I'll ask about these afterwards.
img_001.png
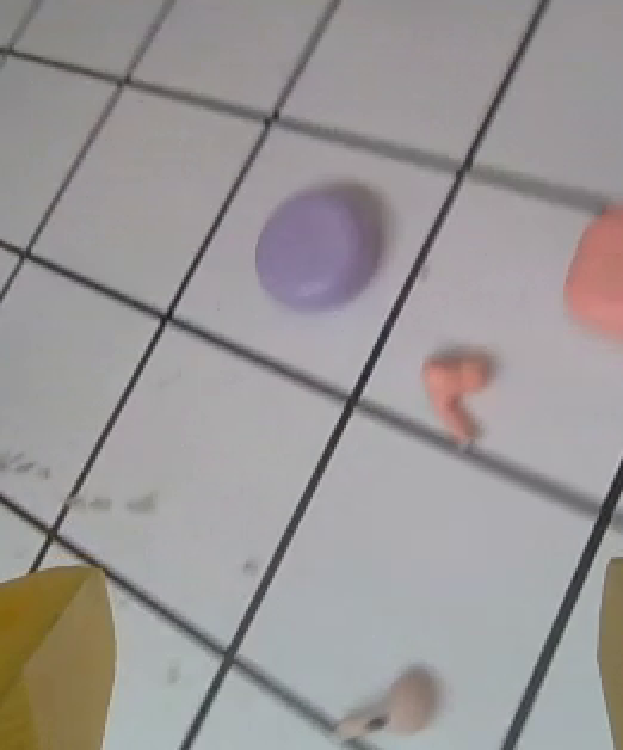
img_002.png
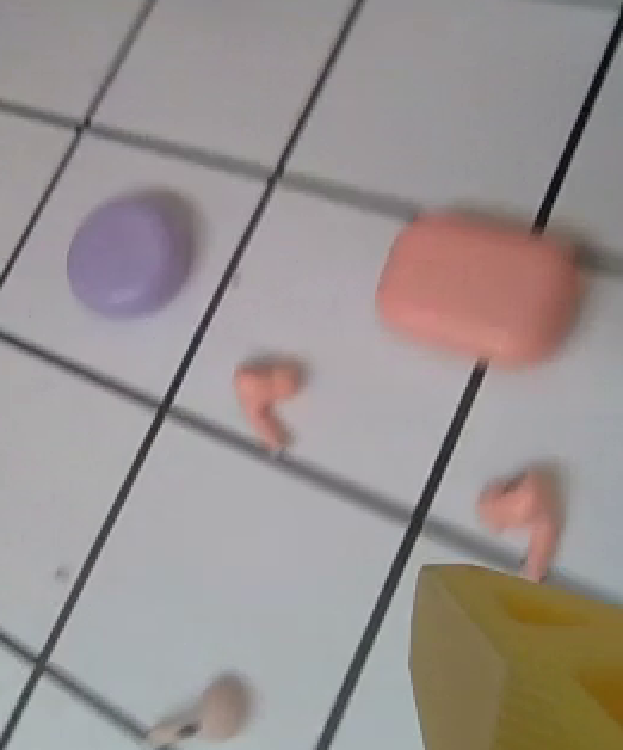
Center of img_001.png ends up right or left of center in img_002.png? Left
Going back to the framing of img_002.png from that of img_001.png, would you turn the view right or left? Right
